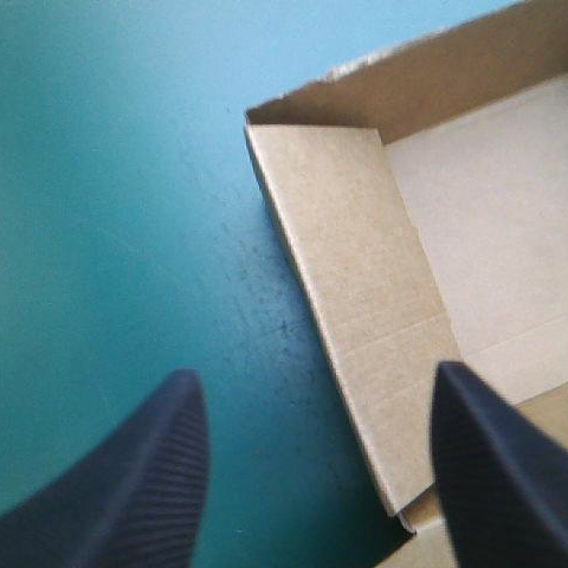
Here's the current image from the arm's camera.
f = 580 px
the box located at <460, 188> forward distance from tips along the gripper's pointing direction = 266 mm.
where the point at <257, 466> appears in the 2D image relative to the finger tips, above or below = Below.
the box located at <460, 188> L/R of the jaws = Right.
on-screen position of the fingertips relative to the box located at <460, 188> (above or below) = Below.
